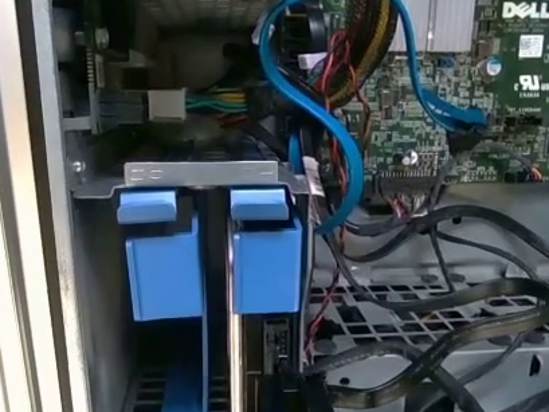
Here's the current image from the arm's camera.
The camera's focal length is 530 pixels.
Give the depth of pixel (x=202, y=7) relative to the camera. [centimeters] Answer in JSON. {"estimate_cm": 19.9}
how far away is pixel (x=73, y=373) from the camera in this shot
[centimeters] Answer in JSON. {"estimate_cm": 14.8}
Can you tell how far the disk at (x=265, y=286) is from the camera? [centimeters] Answer in JSON. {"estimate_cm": 16.1}
